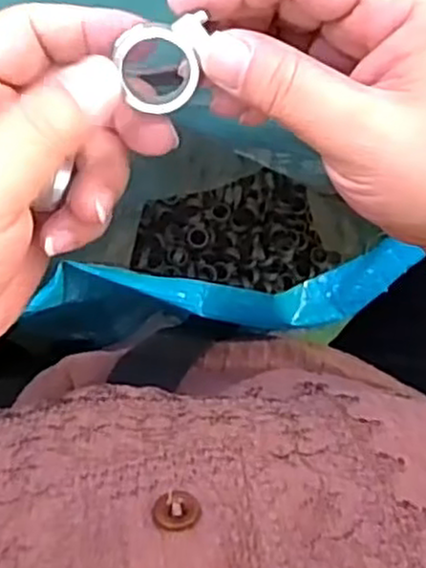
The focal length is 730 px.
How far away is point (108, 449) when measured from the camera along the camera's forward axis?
0.23 metres

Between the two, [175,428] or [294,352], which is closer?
[175,428]

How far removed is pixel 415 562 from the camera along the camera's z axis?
0.644 ft

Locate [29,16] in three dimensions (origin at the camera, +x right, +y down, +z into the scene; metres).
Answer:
(-0.055, -0.081, 0.217)

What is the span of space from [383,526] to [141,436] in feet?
0.25

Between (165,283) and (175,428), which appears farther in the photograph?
(165,283)

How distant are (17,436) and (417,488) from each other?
0.12 m

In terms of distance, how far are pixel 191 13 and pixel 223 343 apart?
0.659 ft

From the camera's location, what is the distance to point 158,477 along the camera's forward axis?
0.711 feet

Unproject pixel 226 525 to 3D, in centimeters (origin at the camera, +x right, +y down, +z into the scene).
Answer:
(0.4, 6.5, 20.5)

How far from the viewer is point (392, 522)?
205mm

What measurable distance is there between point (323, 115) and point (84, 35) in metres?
0.08

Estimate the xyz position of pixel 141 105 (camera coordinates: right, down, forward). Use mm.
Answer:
(-21, -53, 215)

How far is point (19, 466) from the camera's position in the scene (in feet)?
0.74

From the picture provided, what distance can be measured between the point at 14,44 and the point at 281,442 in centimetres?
14.5

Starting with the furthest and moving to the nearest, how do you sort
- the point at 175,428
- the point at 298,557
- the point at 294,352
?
the point at 294,352 > the point at 175,428 > the point at 298,557

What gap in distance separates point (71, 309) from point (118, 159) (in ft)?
1.12

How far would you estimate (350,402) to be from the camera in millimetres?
255

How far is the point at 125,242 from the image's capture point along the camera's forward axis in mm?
794

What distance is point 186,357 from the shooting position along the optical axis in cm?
36.3

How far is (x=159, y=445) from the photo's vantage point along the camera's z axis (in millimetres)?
228

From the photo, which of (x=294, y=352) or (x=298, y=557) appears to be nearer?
(x=298, y=557)

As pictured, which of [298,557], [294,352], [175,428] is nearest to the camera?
[298,557]
